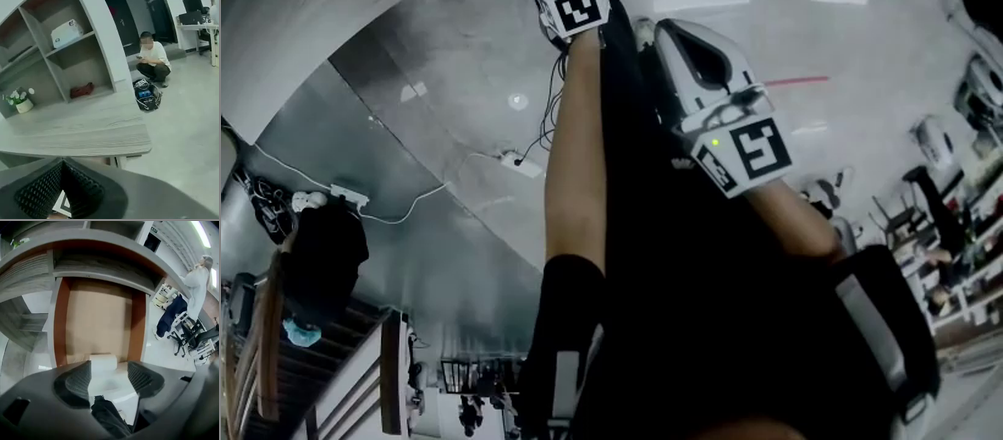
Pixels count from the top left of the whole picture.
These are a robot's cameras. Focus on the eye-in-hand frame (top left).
Let me know the depth of the spot at column 100, row 23. Measure in cm. Leave out the unit.
Answer: 44.6
How far back from the lens is the spot at column 94, row 4? Measure in cm. Leave out the unit.
Answer: 39.4
How far from the camera would you say the white box at column 68, row 31 is? Measure in cm. Leave out the unit.
Answer: 38.7
Estimate depth: the potted plant at column 22, row 101. Measure in cm. Leave out the unit.
Answer: 58.1
quick q: the spot at column 148, row 102 under 270 cm from the cam? Return a boolean.
Answer: true
Length of the straight line joining the white box at column 68, row 31 and the potted plant at column 22, row 101? Measure in cm. Leave out the unit.
Answer: 53.9
which one closer to camera, the spot at column 14, row 103 or the spot at column 30, row 22?
Answer: spot at column 30, row 22
the depth at the spot at column 128, row 127? Measure in cm. Leave out the unit.
Answer: 33.0
